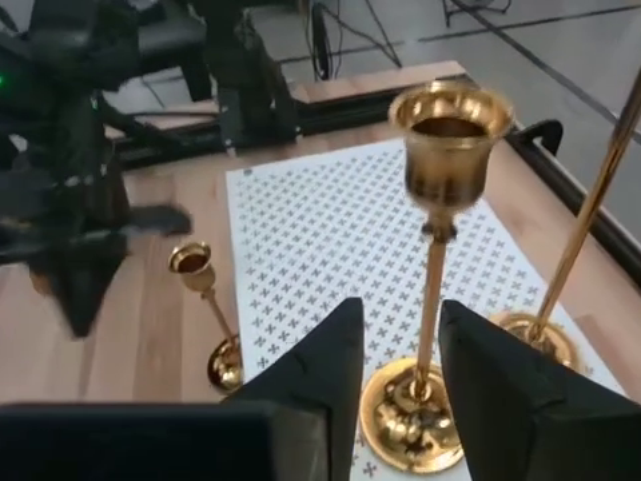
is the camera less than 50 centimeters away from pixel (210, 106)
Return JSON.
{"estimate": false}

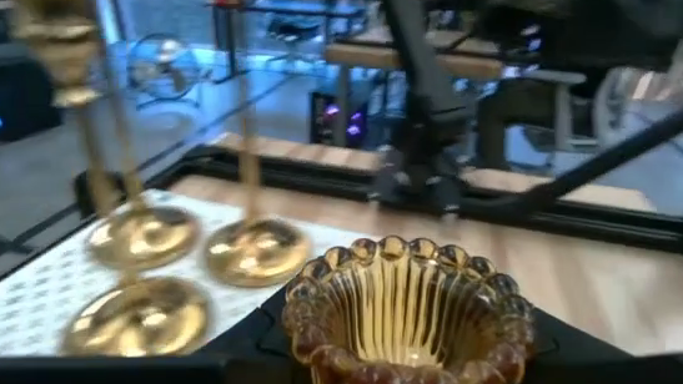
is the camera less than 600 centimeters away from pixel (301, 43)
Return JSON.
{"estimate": true}

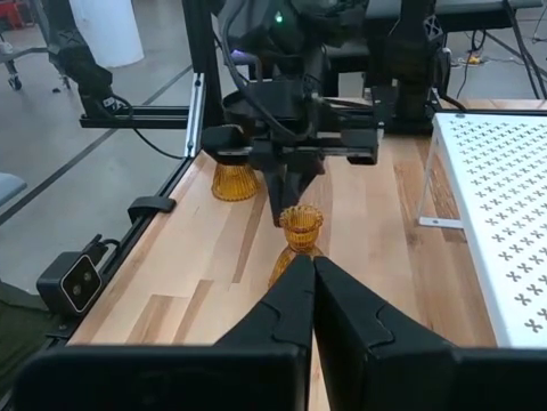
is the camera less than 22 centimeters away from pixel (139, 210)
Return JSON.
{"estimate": false}

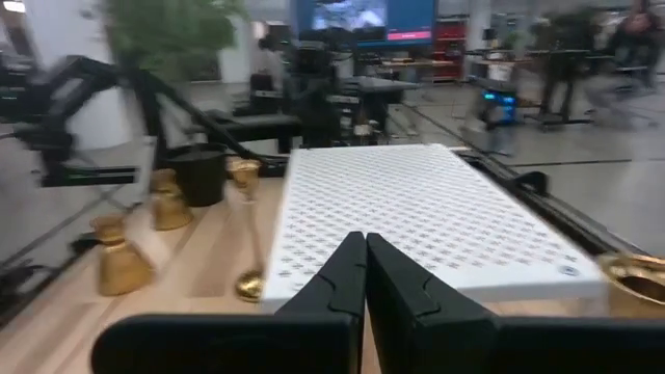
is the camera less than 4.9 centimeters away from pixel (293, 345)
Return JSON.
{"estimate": true}

